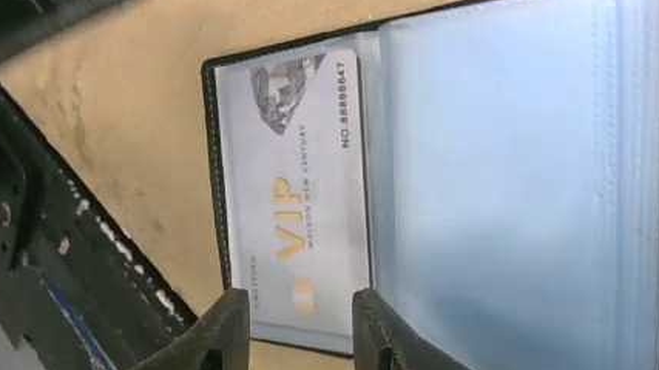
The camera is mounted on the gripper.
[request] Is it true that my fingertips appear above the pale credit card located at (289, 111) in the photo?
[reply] No.
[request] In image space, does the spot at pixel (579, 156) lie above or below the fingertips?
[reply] Above.
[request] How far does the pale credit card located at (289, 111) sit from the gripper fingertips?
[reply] 2.8 in.
